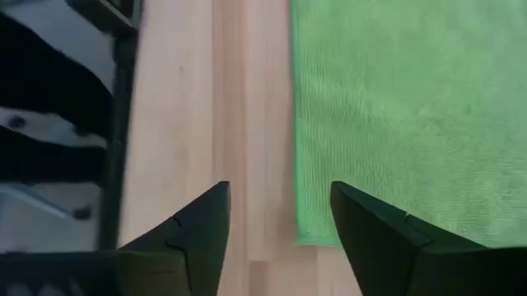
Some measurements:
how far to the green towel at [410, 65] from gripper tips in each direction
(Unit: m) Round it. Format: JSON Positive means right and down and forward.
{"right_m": 0.09, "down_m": -0.04, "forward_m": 0.09}
